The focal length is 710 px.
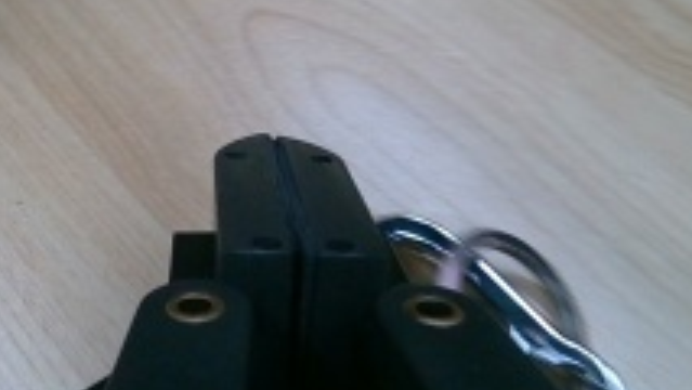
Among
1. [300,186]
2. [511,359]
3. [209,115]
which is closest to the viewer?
[511,359]

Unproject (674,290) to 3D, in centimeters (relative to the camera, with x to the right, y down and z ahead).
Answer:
(5.3, 1.6, 13.0)

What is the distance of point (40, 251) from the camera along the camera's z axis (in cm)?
12.6

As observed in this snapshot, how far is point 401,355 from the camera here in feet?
0.223

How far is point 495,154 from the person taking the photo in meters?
0.141

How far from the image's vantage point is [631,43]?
0.155 metres

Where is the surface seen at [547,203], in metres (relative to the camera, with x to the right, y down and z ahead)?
(0.035, 0.001, 0.137)

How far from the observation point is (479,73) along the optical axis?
5.89 inches

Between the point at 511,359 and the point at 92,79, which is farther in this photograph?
the point at 92,79

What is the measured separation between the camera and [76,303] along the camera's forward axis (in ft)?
0.401

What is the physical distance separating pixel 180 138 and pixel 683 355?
0.311 feet

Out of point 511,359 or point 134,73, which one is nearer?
point 511,359

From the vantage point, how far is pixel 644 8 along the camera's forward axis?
159mm

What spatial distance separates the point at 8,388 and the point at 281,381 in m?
0.064

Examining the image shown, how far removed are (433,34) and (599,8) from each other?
0.035 meters

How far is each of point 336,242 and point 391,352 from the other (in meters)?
0.014

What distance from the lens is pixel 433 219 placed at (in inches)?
5.27
